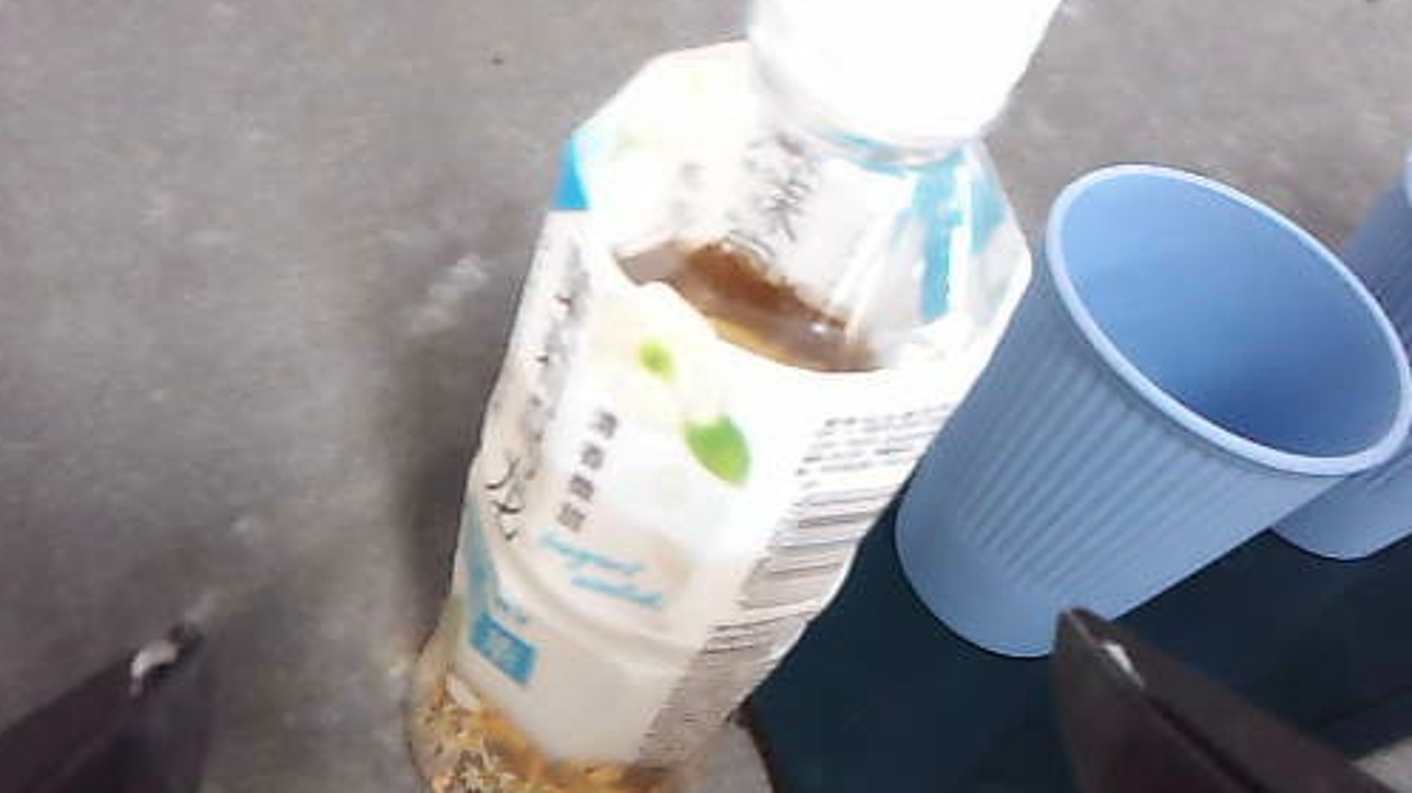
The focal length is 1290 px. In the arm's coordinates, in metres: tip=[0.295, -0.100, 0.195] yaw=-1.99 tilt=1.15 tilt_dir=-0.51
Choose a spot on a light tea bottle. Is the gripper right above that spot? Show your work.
Light tea bottle: pixel (703, 490)
Going straight down, the gripper lands: below the picture
Offset right in the picture: about 0.012 m
Offset up in the picture: about 0.039 m
Picture right, in the arm's axes = (cos(yaw), sin(yaw)) = (cos(-1.99), sin(-1.99)) = (-0.407, -0.913)
Picture up, in the arm's axes = (-sin(yaw), cos(yaw)) = (0.913, -0.407)
Move = offset right * picture right + offset up * picture up = 0.012 * (-0.407, -0.913) + 0.039 * (0.913, -0.407) = (0.031, -0.027) m
Target = tip + move = (0.295, -0.100) + (0.031, -0.027) = (0.326, -0.127) m
Distance to move = sqrt(0.031^2 + (-0.027)^2) = 0.041 m
Lined up (within 0.02 m)? 0.041 >= 0.02, so no
